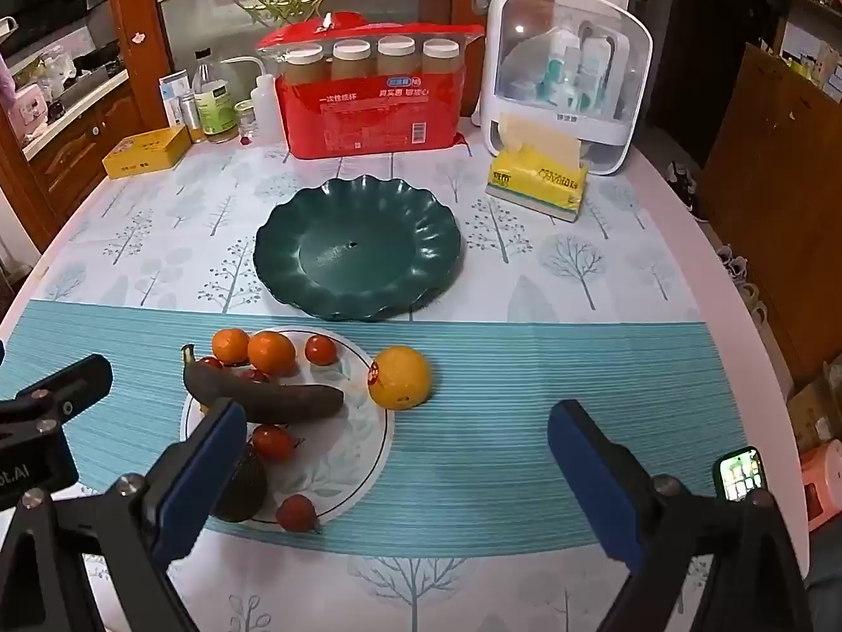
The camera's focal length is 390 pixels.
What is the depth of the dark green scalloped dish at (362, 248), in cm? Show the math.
Real size ≈ 24.3 cm
Edge pixels: (255, 248), (460, 248)
Apparent size = 460 − 255 = 205 px
Depth = focal length × real size / apparent size = 390 × 24.3 / 205 = 46.2 cm
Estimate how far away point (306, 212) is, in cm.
50.2
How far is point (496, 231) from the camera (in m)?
0.493
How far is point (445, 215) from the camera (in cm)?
47.5
